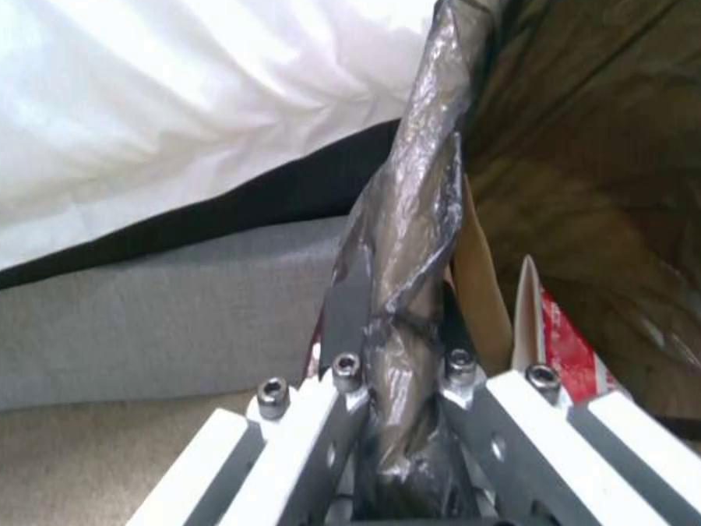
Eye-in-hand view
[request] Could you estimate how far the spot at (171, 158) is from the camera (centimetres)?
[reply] 32.1 centimetres.
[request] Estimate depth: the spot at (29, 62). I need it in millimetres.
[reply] 251 millimetres.
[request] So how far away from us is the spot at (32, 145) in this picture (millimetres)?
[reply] 278 millimetres.
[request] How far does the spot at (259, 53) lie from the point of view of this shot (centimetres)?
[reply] 29.3 centimetres.
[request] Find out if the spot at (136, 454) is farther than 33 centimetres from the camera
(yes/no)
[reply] Yes.
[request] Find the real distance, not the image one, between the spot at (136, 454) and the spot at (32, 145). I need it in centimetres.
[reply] 29.8 centimetres.
